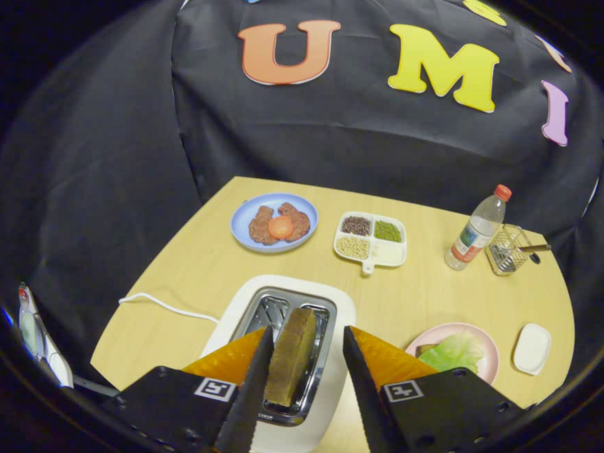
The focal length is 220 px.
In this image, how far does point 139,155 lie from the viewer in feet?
1.813

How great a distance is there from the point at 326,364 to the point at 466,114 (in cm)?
78.8

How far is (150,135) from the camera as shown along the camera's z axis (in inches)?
21.90

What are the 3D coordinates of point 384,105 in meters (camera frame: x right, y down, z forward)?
(0.238, -0.419, 0.535)

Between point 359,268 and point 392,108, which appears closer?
point 359,268

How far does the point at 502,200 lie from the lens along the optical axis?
271 millimetres

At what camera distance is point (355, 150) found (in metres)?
0.656

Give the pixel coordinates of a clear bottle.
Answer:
[478, 228]

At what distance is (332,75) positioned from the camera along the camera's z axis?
50.4 centimetres

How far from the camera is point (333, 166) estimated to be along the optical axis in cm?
71.0

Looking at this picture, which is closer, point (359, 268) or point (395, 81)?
point (359, 268)

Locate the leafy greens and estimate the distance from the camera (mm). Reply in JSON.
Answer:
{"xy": [454, 352], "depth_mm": 236}

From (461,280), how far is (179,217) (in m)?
0.971

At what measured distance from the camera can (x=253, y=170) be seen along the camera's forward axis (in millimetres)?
781

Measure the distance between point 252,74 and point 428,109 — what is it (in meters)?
0.557

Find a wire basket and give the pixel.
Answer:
(508,249)

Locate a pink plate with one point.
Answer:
(487, 366)

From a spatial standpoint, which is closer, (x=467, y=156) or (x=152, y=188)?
(x=467, y=156)

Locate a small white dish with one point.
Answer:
[531, 348]

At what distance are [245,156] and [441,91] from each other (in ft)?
2.325

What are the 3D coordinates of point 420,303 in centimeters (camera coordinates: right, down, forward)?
(22.0, 16.6, 35.2)

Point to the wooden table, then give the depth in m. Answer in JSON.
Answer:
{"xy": [423, 295], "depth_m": 0.365}

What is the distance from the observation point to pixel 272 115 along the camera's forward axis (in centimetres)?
62.7
